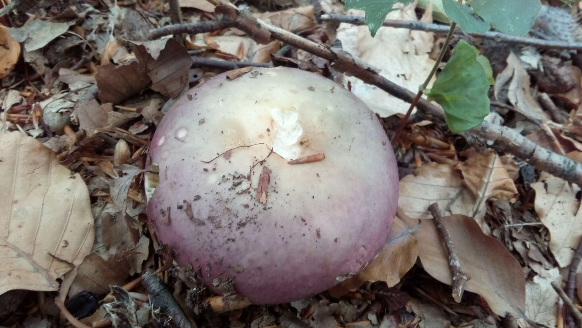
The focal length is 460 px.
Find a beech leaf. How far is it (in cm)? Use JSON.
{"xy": [463, 88], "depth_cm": 19.2}
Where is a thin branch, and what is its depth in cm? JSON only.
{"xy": [423, 84], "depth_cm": 20.5}
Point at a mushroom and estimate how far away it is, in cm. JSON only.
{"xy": [272, 182], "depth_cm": 16.5}
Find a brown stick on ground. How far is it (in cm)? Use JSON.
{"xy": [451, 255], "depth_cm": 20.3}
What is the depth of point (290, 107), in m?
0.183
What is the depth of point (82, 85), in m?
0.229
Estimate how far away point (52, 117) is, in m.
0.215
